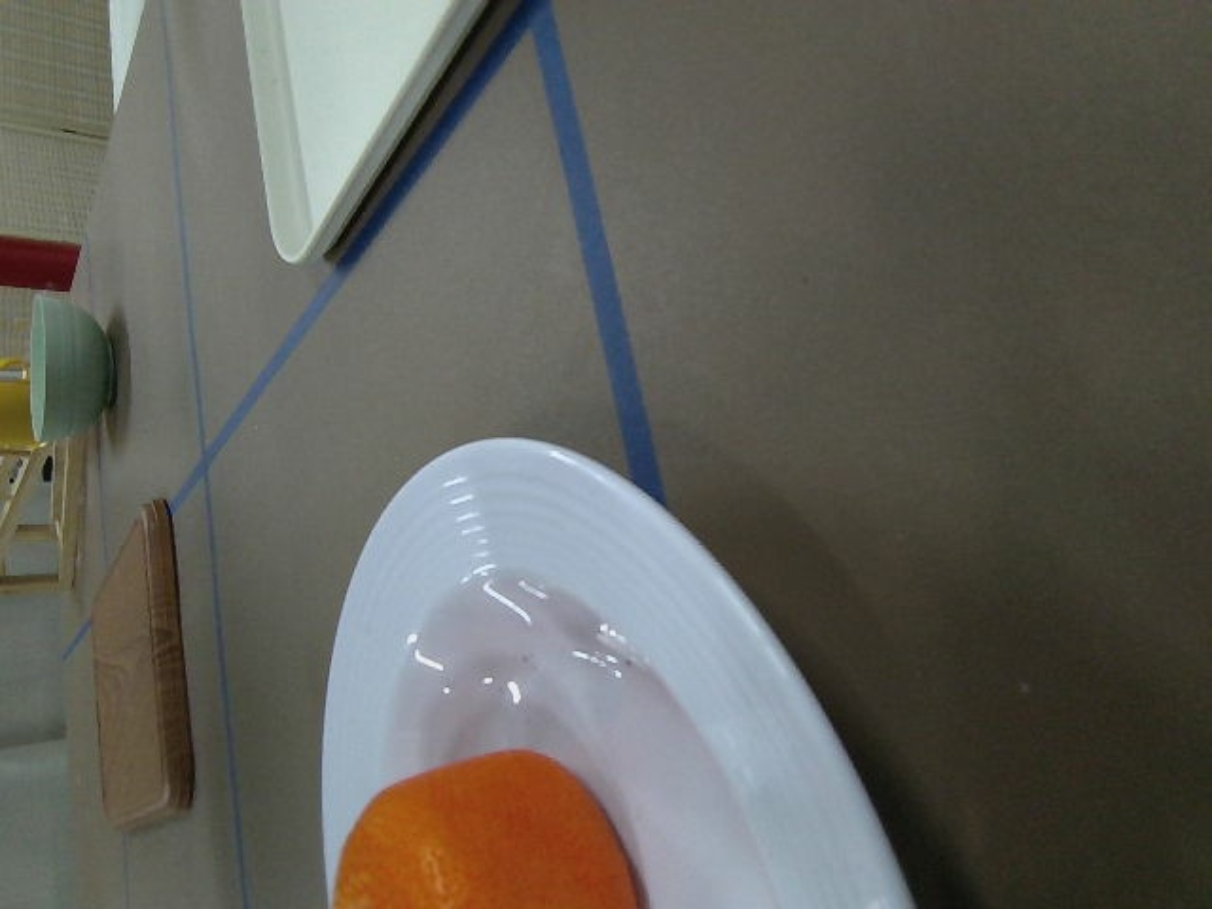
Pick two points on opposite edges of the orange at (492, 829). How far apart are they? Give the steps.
Physical size ≈ 5.8 cm
Edges: (353, 829), (612, 829)
Size in the image = 612 - 353 = 259 px
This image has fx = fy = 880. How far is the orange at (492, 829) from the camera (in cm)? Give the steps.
Distance from the camera = focal length · physical size / size in the image = 880 · 5.8 / 259 = 19.7 cm
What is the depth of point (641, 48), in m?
0.208
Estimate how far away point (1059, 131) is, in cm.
13.1
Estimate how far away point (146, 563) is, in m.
0.623
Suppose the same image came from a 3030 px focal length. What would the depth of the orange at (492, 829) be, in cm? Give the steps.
Distance from the camera = focal length · physical size / size in the image = 3030 · 5.8 / 259 = 67.9 cm
